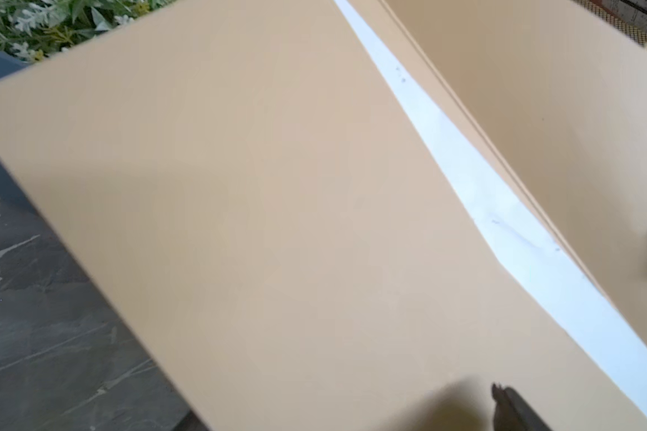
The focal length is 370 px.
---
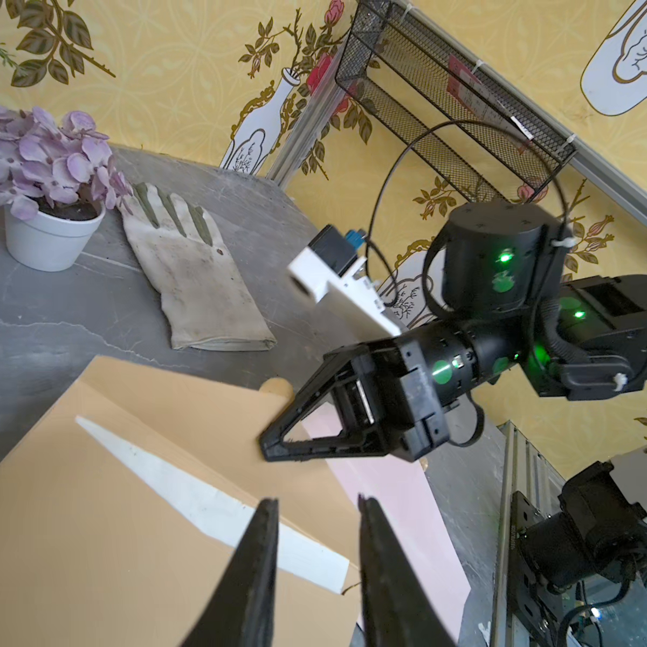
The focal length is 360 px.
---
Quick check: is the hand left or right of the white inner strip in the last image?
right
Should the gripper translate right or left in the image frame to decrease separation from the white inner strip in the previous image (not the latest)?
right
